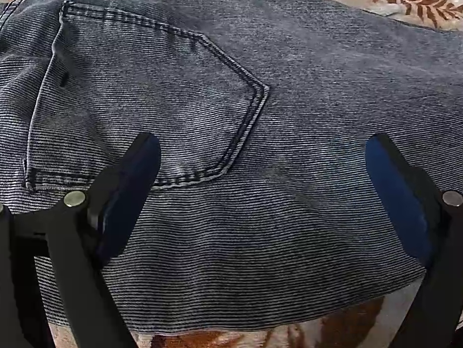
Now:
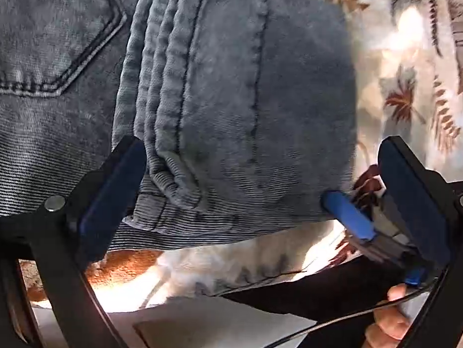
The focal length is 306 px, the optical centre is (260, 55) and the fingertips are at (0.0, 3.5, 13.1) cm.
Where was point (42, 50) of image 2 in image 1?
[197, 141]
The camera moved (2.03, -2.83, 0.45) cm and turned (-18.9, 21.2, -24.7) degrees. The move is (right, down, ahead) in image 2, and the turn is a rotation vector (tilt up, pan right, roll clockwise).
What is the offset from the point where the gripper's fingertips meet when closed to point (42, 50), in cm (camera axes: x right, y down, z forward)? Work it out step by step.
Match in image 1: (197, 141)
Lens distortion: significant, but it mostly cancels in the depth
With the camera's turn undone = (197, 141) rotated by (18.9, -21.2, 24.7) degrees = (54, -21)
Shift in y = -21 - 50 = -71 px
Pixels from centre = -21 - 55 = -76 px
Depth = (focal length * move down - pixels from centre * move ahead) / shift = (306 * (-2.83) - (-76) * 0.45) / (-71) = (-865.98 - (-34.2)) / (-71) = -831.78 / (-71) = 11.7 cm
Right of the camera ≈ -10.2 cm
Down from the camera ≈ -0.2 cm
Offset = (right, down, depth) - fingertips = (-10.2, -0.2, 11.7) - (0.0, 3.5, 13.1) = (-10.2, -3.7, -1.4) cm
Is that point where the fingertips would close? no
